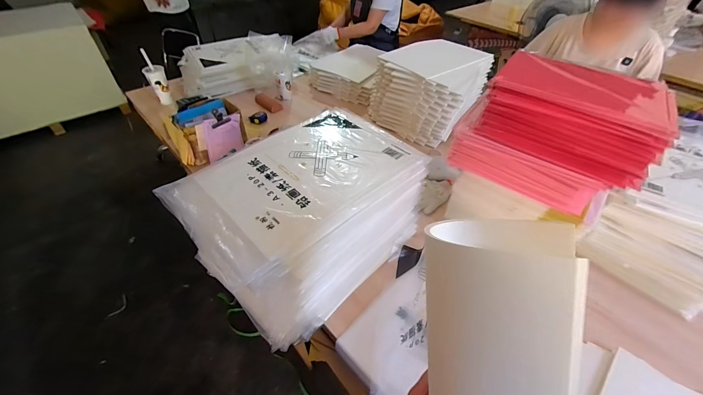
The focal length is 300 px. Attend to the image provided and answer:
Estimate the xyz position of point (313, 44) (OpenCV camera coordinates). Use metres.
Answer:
(-0.229, -0.916, 1.807)

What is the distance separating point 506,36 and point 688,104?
1.16 meters

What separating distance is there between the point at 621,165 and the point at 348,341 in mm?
644

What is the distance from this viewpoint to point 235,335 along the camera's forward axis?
139.2 cm

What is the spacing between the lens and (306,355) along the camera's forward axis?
3.876 ft

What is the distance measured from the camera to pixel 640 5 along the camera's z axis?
1.03 meters

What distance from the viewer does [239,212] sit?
571 millimetres

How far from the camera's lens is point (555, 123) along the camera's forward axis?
23.03 inches

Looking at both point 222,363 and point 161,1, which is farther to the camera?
point 161,1

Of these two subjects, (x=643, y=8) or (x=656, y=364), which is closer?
(x=656, y=364)

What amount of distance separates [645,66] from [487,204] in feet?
3.20

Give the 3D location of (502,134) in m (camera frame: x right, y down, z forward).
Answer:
(0.326, -0.136, 0.651)

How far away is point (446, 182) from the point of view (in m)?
1.07

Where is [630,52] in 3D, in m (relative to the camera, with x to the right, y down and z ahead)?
(1.050, -0.547, 1.133)

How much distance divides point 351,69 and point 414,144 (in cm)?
77.8

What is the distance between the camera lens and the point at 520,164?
0.67 m

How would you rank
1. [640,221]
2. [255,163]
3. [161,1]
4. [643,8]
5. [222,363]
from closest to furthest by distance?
[255,163] < [640,221] < [643,8] < [222,363] < [161,1]

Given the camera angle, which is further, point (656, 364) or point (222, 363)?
point (222, 363)

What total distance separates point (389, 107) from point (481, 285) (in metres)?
1.06

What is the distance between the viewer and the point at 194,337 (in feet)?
4.54

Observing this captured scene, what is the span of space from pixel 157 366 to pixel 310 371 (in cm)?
66.2

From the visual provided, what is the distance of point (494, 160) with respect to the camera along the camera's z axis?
2.299 feet

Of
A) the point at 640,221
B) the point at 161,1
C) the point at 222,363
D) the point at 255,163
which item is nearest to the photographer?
the point at 255,163
